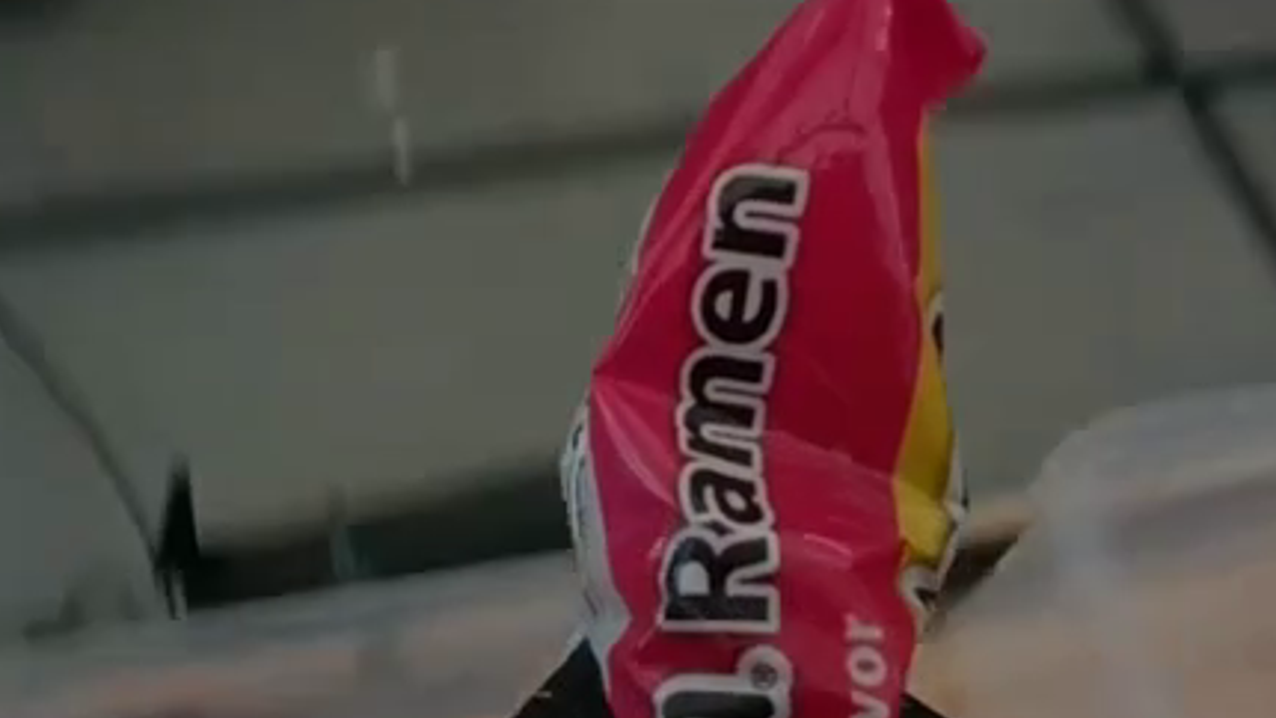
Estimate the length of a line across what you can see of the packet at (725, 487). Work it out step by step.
Actual size: about 3.5 cm
Opposite edges: (564, 481), (961, 496)
Apparent size = sqrt((961 - 564)^2 + (496 - 481)^2) = 397 px
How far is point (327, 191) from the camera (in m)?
1.52
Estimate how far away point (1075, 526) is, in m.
0.45
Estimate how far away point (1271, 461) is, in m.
0.47
